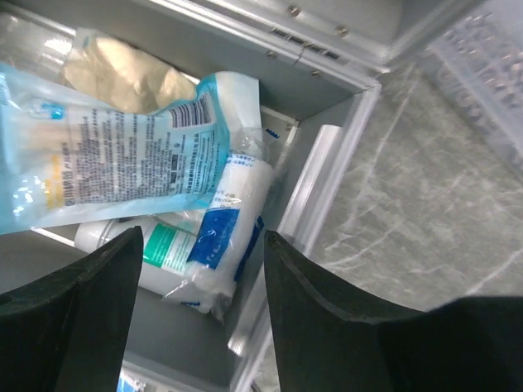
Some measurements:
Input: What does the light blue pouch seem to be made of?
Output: Plastic film
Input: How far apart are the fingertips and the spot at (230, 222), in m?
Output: About 0.059 m
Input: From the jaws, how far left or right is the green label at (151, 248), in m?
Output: 0.035 m left
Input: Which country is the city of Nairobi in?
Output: Kenya
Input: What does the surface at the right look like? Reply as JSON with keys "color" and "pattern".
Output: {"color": "grey", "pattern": "marble-like veins"}
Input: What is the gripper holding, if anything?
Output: Nothing, it seems
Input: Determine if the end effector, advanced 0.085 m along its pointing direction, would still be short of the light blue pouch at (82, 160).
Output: No
